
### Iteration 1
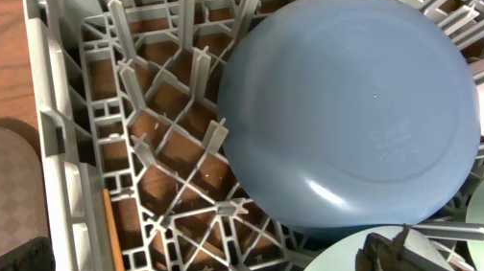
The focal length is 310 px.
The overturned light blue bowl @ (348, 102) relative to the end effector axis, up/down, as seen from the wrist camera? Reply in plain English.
1.5cm up.
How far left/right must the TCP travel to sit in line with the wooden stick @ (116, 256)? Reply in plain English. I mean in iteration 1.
For the wooden stick @ (116, 256): 6.9cm left.

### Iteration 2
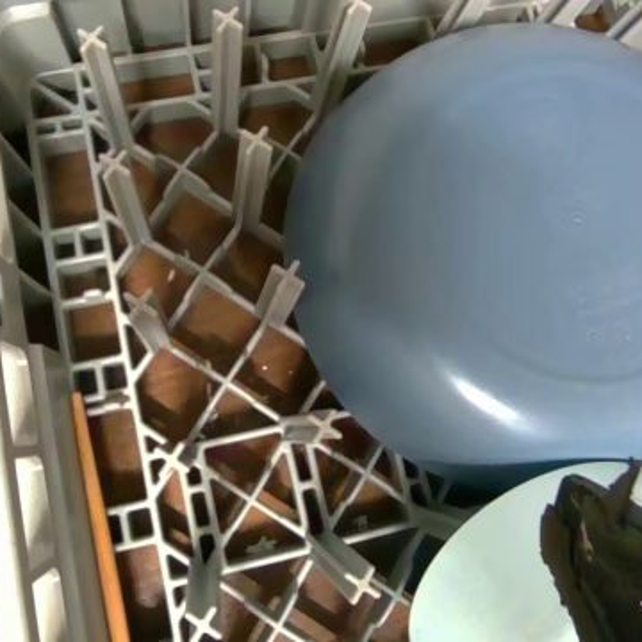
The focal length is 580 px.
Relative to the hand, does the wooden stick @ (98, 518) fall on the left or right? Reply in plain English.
The wooden stick @ (98, 518)? left.
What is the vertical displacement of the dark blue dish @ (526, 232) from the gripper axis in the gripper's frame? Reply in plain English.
Move 1.5cm up.
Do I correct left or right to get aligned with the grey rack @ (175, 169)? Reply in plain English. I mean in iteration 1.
I'm going with left.
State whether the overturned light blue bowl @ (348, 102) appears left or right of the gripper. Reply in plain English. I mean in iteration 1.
right
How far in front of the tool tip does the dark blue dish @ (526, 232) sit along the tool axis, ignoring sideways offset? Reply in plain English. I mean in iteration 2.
I'd say 12.5cm.
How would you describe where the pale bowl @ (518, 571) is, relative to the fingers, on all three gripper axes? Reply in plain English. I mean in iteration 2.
To get to the pale bowl @ (518, 571): 8.4cm right, 7.8cm down and 6.2cm forward.
